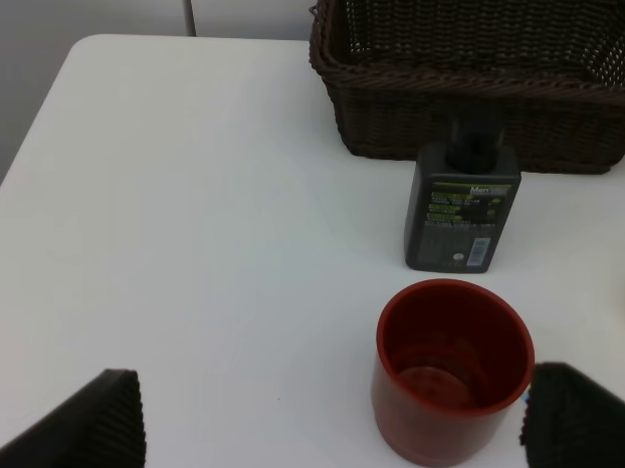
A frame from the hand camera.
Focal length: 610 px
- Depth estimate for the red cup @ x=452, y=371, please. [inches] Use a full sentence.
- Judging by eye, the red cup @ x=452, y=371 is 15.4 inches from the camera.
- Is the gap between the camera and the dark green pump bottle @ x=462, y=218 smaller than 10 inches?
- nope
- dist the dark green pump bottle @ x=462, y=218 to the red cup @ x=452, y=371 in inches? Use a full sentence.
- The distance separating the dark green pump bottle @ x=462, y=218 and the red cup @ x=452, y=371 is roughly 3.9 inches.
